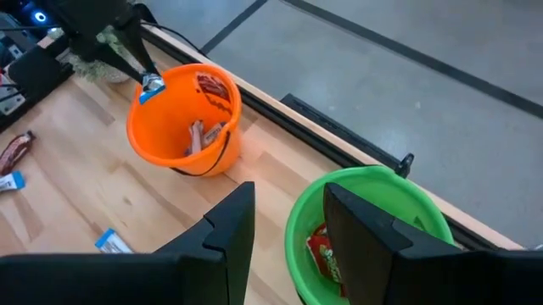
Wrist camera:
Q1. What distance separates the surface at column 131, row 122 from the surface at column 380, row 141?
(a) 73.8 cm
(b) 195.9 cm
(c) 120.2 cm
A1. c

Q2. Is the surface at column 131, row 122 set back farther from the camera than the surface at column 51, row 177?
(a) Yes
(b) No
A2. b

Q3. The surface at column 339, row 44 from the surface at column 211, row 128, distance?
(a) 98.9 cm
(b) 138.9 cm
A3. b

